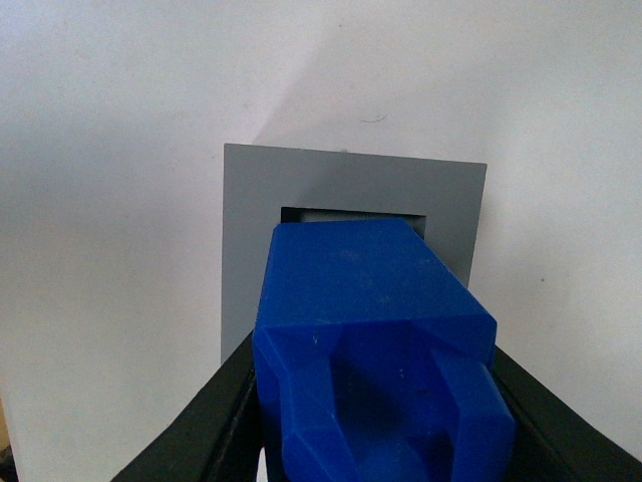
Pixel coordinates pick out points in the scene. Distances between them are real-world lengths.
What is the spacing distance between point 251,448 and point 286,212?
0.079m

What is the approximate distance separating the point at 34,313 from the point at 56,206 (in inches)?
2.39

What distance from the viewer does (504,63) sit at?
21.8cm

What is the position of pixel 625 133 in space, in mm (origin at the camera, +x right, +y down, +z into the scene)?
(180, -67, 235)

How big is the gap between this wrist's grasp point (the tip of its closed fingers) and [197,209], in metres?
0.142

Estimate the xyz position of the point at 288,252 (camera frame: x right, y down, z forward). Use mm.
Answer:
(-9, 2, 104)

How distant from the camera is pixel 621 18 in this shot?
0.221 meters

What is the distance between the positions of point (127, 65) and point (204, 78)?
0.037 m

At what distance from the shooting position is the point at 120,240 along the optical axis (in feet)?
0.697

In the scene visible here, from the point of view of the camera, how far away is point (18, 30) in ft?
0.617

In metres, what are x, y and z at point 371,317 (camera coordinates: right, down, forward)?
(0.009, 0.013, 0.071)

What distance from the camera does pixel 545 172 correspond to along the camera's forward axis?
232 mm

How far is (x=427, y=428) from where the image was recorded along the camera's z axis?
73mm

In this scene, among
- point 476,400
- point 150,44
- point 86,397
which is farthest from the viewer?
point 86,397

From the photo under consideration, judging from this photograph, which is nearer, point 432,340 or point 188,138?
point 432,340

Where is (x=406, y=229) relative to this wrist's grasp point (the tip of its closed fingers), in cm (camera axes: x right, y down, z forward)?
(1.7, -2.7, 1.8)

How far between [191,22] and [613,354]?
325 millimetres

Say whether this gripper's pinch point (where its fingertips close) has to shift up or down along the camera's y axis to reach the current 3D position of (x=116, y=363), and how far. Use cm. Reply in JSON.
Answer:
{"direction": "down", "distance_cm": 4.4}

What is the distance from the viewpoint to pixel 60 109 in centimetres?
19.7

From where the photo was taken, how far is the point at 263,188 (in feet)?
0.438

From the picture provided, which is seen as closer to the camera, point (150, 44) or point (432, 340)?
point (432, 340)

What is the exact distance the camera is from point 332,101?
0.692ft

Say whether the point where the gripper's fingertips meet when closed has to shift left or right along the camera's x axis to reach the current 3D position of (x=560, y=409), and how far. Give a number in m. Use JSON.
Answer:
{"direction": "right", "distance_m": 0.034}

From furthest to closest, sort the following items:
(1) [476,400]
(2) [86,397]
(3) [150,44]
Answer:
1. (2) [86,397]
2. (3) [150,44]
3. (1) [476,400]

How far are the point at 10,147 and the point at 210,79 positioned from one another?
0.105 m

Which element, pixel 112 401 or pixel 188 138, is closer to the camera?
pixel 188 138
